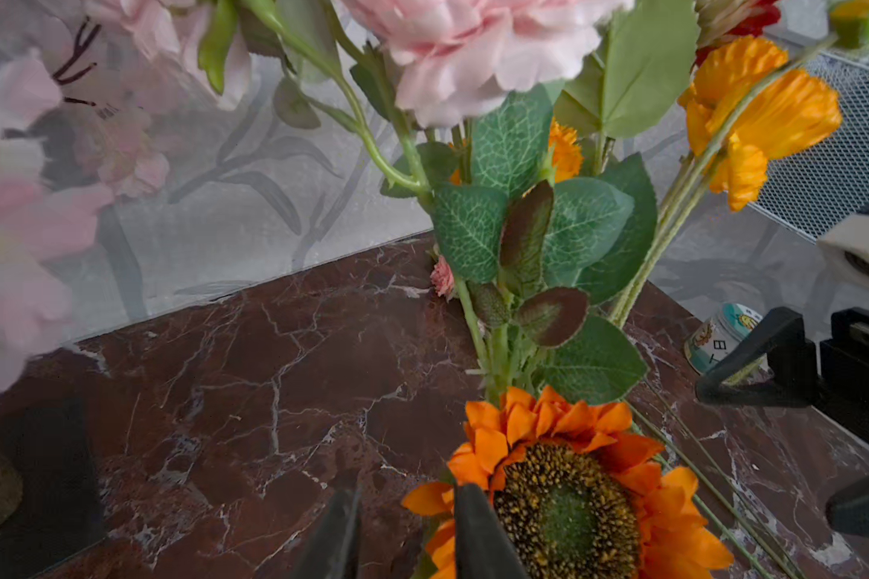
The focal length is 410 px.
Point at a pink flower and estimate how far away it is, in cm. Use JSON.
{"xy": [484, 3], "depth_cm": 9.0}
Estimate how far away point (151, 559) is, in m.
0.32
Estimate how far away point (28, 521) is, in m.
0.32
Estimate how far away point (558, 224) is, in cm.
14.6
